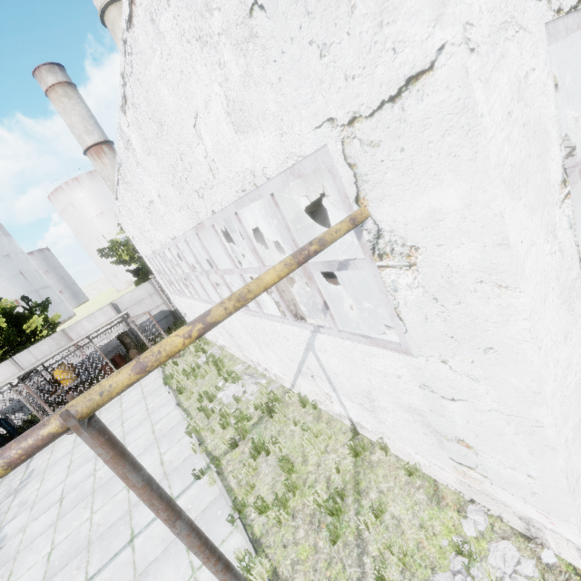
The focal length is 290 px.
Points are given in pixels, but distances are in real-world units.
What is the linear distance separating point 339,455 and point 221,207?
5301 mm

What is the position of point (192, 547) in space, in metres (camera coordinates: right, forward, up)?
(-0.66, 1.94, -1.72)

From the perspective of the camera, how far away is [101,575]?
598cm

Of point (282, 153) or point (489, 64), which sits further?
point (282, 153)

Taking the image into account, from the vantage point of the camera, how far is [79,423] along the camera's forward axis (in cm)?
152

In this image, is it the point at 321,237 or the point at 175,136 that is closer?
the point at 321,237

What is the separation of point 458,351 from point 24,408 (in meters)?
23.6

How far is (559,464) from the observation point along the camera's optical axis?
2.65 m

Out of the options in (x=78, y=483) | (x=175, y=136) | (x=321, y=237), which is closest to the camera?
(x=321, y=237)

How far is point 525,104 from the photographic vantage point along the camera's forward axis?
1.98 meters

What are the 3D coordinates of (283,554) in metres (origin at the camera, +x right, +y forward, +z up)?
(-0.11, 4.75, -4.31)

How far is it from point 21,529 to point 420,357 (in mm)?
12432

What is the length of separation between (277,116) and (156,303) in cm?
2060

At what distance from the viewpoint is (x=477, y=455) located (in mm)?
3488

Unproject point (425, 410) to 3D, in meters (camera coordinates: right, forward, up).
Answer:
(1.77, 3.80, -1.58)

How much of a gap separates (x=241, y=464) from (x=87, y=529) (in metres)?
4.42

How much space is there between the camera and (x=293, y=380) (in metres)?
7.69

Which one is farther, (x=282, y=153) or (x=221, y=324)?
(x=221, y=324)

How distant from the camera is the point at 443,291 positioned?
2549 millimetres

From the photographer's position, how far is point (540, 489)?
3.02 meters

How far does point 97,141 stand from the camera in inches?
2183

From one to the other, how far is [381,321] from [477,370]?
6515 millimetres

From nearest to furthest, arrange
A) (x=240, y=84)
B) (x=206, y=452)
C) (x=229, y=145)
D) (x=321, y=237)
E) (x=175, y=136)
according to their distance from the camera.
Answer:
1. (x=321, y=237)
2. (x=240, y=84)
3. (x=229, y=145)
4. (x=175, y=136)
5. (x=206, y=452)
